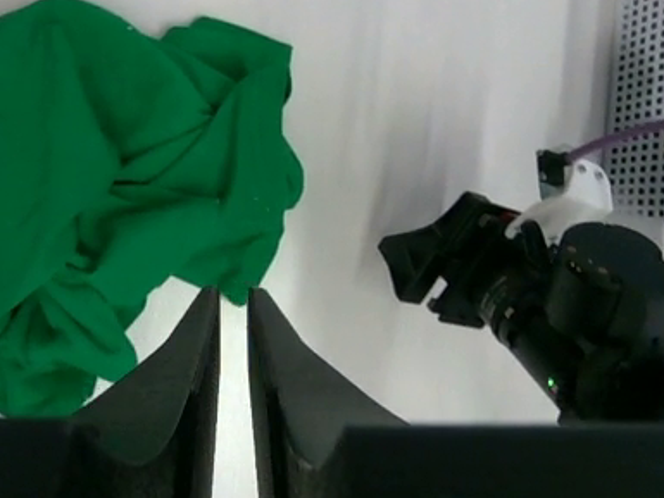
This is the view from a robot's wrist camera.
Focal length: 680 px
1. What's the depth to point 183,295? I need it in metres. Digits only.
0.530
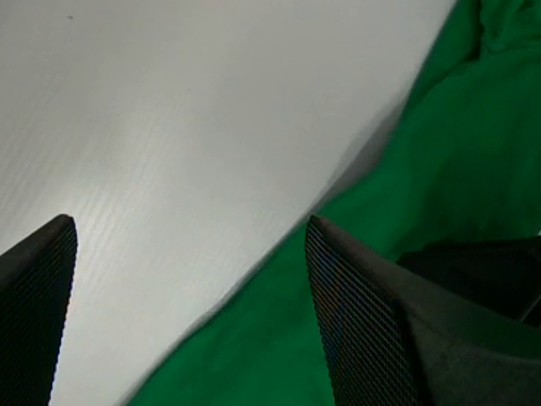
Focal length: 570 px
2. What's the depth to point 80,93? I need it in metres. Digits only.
0.326
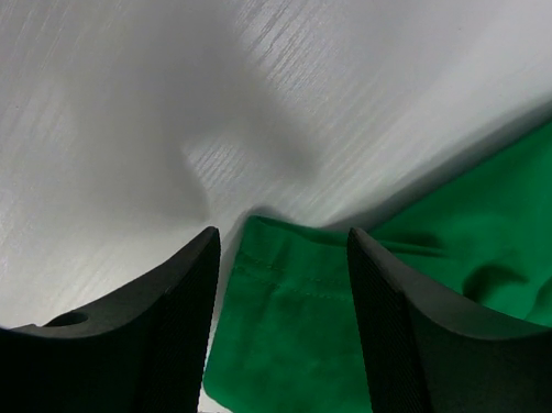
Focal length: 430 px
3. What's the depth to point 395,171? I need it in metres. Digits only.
0.167
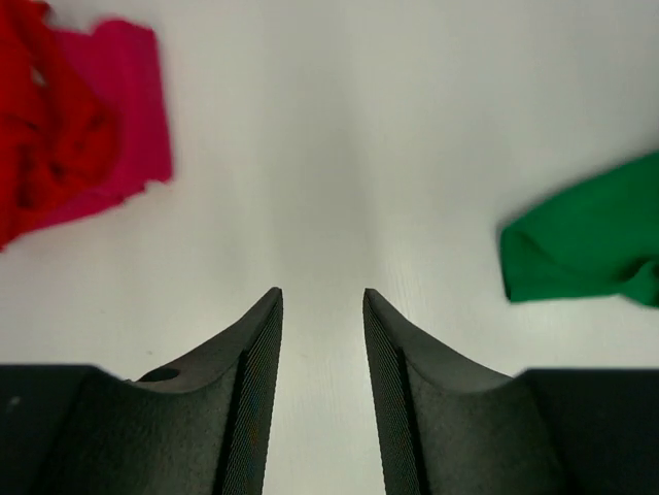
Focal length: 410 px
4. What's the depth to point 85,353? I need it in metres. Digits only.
0.426
